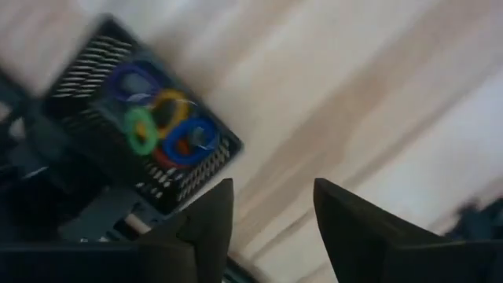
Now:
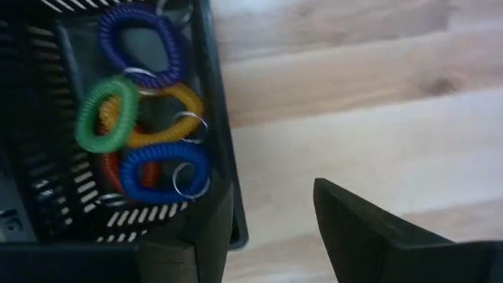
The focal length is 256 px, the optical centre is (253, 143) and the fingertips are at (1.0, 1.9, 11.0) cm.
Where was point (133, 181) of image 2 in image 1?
[176, 156]
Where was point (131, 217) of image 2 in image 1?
[191, 182]
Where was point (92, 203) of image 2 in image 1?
[167, 181]
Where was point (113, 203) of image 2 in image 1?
[178, 177]
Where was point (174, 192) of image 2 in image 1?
[201, 150]
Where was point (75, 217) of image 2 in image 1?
[161, 190]
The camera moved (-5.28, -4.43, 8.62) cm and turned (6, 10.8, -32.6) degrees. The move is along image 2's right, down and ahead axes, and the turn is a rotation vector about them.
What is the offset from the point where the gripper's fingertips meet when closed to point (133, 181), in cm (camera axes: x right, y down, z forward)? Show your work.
Same point in image 1: (176, 156)
Lens distortion: small
Corrected for the turn = (176, 156) rotated by (-6, -10.8, 32.6) degrees = (120, 122)
Disparity in y = 122 - 181 = -59 px
Pixels from centre = 122 - 143 = -21 px
Depth = (focal length · move down - pixels from centre · move ahead) / disparity = (256 · (-4.43) - (-21) · 8.62) / (-59) = (-1134.08 - (-181.02)) / (-59) = -953.06 / (-59) = 16.2 cm
Right of the camera = (x - centre x) · depth / focal length = (133 - 253) · 16.2 / 256 = -7.6 cm
Down from the camera = (y - centre y) · depth / focal length = (181 - 143) · 16.2 / 256 = 2.4 cm
From the fingertips = (right, down, depth) - fingertips = (-7.6, 2.4, 16.2) - (1.0, 1.9, 11.0) = (-8.6, 0.5, 5.2) cm
If I closed now, would that point be between the fingertips? no
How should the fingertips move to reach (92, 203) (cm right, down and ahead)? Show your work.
Same point in image 1: (167, 181)
Lens distortion: small
Corrected for the turn = (167, 181) rotated by (-6, -10.8, 32.6) degrees = (94, 140)
Disparity in y = 140 - 203 = -63 px
Pixels from centre = 140 - 143 = -3 px
Depth = (focal length · move down - pixels from centre · move ahead) / disparity = (256 · (-4.43) - (-3) · 8.62) / (-63) = (-1134.08 - (-25.86)) / (-63) = -1108.22 / (-63) = 17.6 cm
Right of the camera = (x - centre x) · depth / focal length = (92 - 253) · 17.6 / 256 = -11.1 cm
Down from the camera = (y - centre y) · depth / focal length = (203 - 143) · 17.6 / 256 = 4.1 cm
From the fingertips = (right, down, depth) - fingertips = (-11.1, 4.1, 17.6) - (1.0, 1.9, 11.0) = (-12.1, 2.2, 6.6) cm
If I closed now, would that point be between the fingertips? no
